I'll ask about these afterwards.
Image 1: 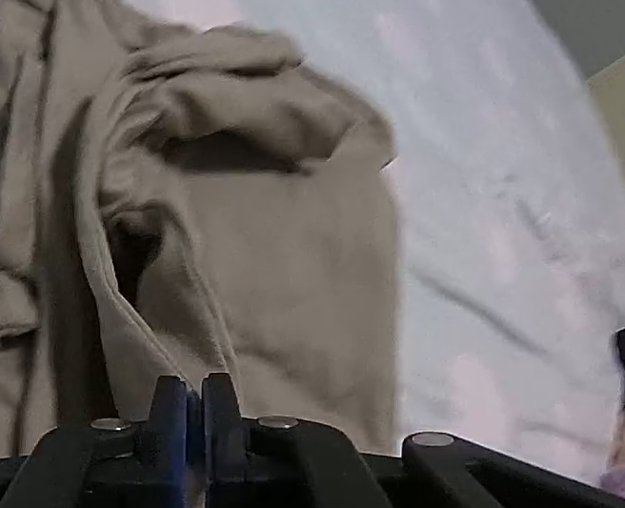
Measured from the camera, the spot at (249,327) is 26.6 centimeters away.
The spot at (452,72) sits 69.2 centimeters from the camera.
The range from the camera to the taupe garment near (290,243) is 29.4 centimeters.
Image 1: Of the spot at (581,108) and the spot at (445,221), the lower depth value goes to the spot at (445,221).
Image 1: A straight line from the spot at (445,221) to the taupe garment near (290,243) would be 24.4 centimeters long.
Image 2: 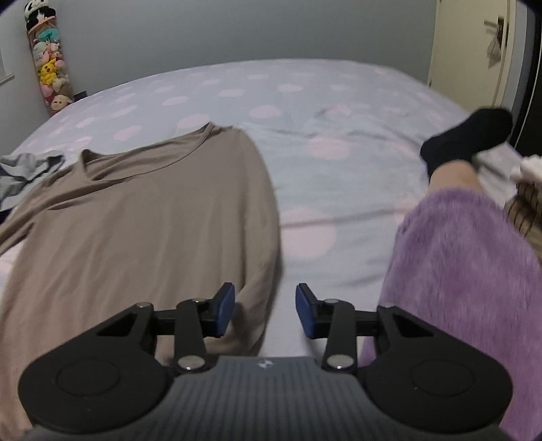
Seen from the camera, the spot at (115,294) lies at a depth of 21.9 centimeters.
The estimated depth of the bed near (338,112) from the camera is 48.3 centimeters.
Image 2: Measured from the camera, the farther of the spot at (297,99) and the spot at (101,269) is the spot at (297,99).
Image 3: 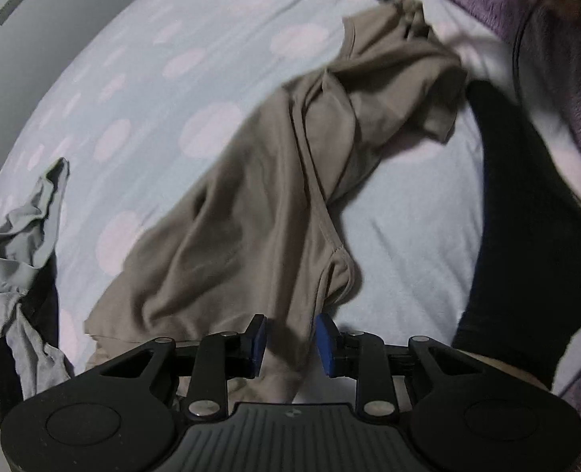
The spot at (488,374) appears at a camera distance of 6.2 centimeters.
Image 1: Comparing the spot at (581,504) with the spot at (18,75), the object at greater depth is the spot at (18,75).
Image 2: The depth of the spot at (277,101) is 53.3 centimeters.
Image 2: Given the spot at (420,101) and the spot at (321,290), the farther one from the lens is the spot at (420,101).
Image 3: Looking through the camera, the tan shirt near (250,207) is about 18.0 centimeters away.
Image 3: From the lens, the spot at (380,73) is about 18.7 centimeters away.
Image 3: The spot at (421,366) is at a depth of 7.4 centimeters.
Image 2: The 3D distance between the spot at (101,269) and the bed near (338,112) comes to 50.9 centimeters.
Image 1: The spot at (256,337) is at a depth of 26.7 centimeters.
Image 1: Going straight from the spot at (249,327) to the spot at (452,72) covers 50.2 centimeters.
